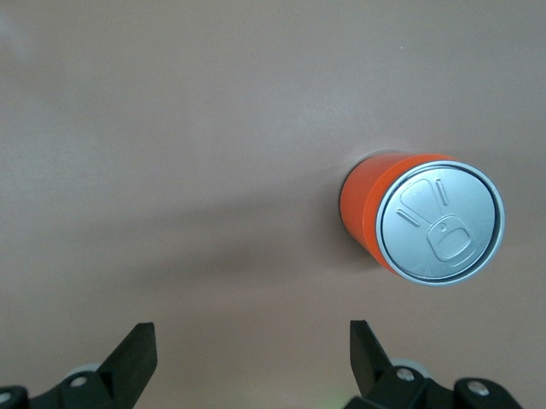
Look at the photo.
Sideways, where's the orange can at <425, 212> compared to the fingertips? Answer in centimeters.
20.4 cm right
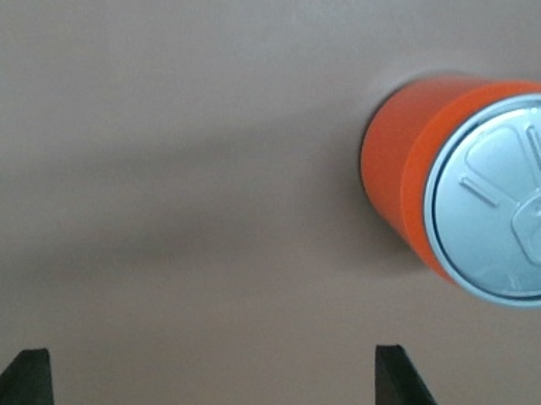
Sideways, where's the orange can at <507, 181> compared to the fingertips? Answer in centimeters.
20.4 cm right
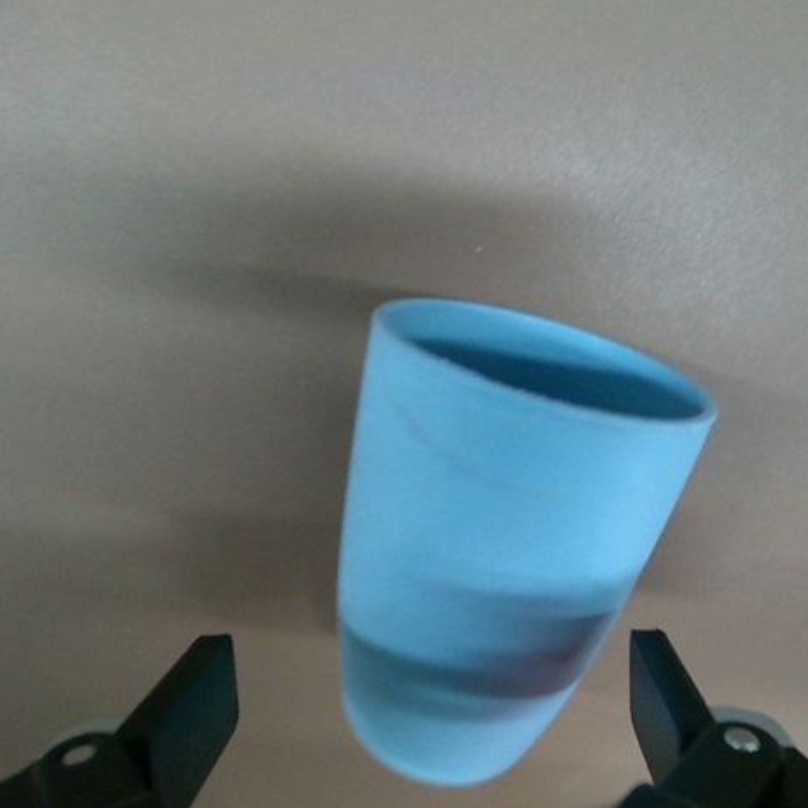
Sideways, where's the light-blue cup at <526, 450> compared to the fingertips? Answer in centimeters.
1.9 cm right
